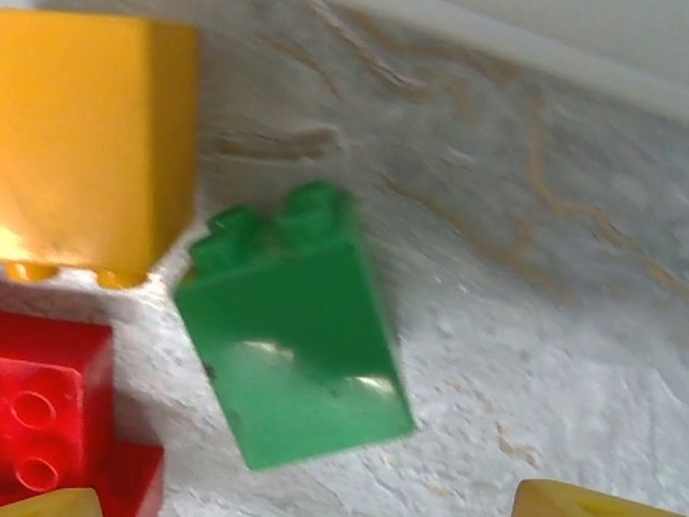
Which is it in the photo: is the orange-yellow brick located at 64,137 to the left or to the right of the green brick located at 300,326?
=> left
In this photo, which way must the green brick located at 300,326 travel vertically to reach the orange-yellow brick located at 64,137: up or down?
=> up
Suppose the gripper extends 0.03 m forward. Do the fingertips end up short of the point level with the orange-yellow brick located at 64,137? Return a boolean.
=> false
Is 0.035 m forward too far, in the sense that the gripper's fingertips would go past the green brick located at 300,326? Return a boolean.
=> true
